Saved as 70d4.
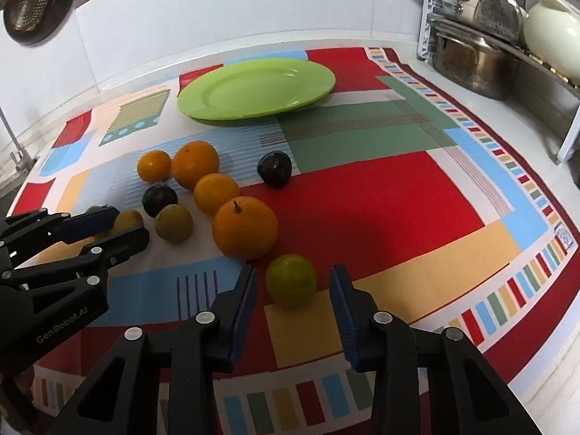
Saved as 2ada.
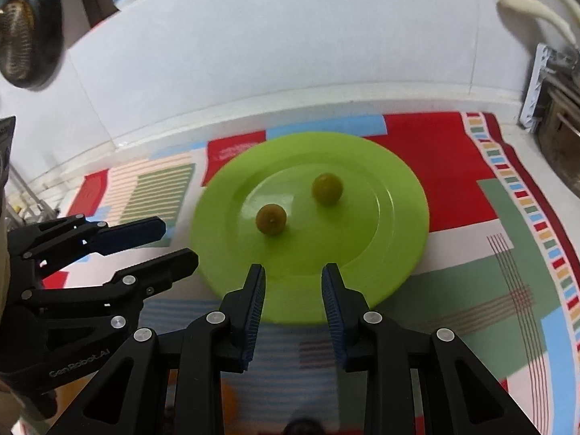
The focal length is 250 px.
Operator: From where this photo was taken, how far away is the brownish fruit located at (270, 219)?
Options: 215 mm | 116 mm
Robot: 215 mm
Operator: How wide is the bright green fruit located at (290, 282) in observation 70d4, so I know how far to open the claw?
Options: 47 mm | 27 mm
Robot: 27 mm
